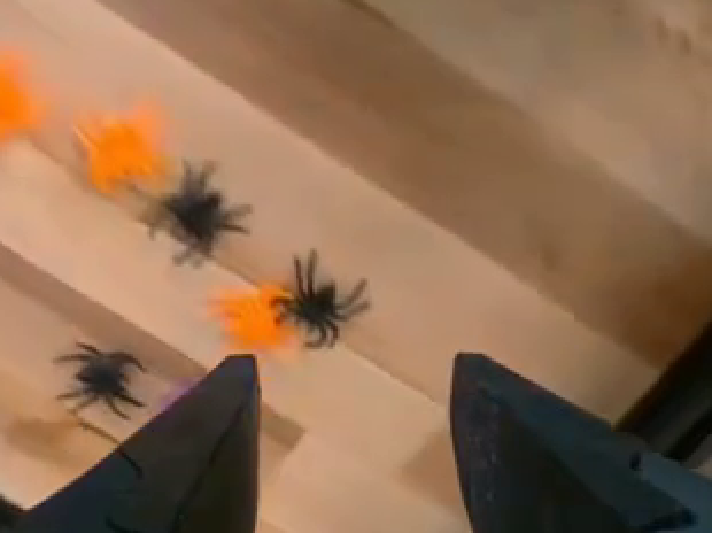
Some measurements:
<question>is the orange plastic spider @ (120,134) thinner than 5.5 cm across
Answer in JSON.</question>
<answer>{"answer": true}</answer>
